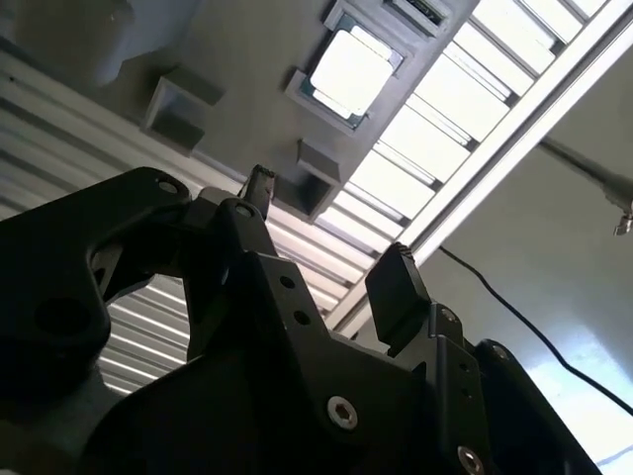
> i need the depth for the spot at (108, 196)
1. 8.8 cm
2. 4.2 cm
1
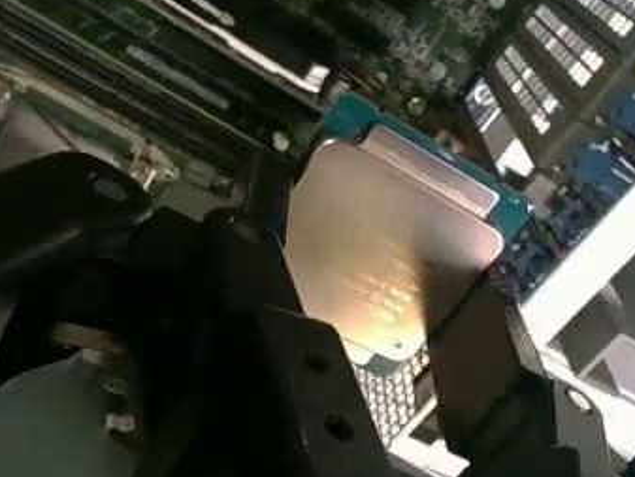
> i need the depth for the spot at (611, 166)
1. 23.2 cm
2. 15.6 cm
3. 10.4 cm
1
